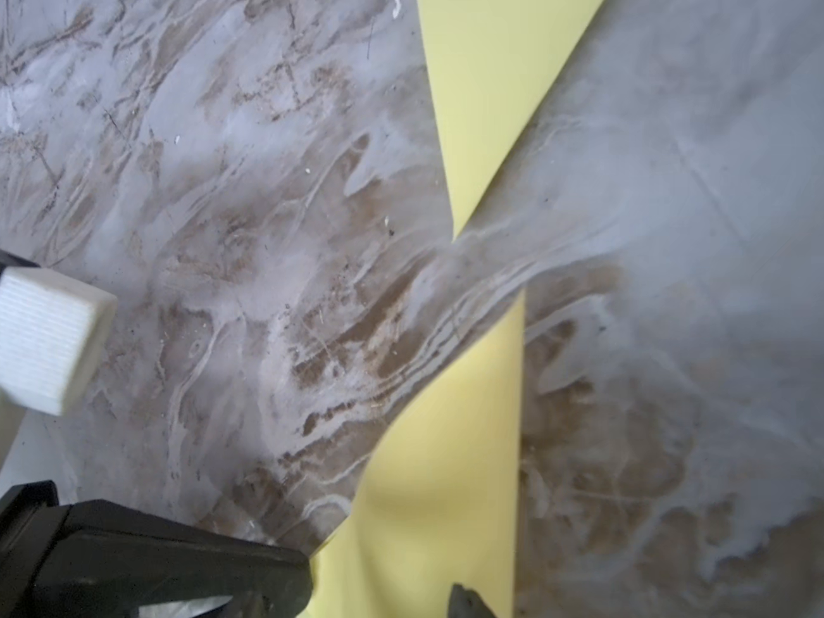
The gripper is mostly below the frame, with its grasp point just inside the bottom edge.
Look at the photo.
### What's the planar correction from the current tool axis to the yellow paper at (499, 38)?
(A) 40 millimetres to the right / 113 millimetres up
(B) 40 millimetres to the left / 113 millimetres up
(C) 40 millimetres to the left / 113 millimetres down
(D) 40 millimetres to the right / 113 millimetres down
(A) 40 millimetres to the right / 113 millimetres up

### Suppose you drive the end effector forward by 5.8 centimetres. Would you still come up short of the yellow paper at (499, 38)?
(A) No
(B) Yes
(B) Yes

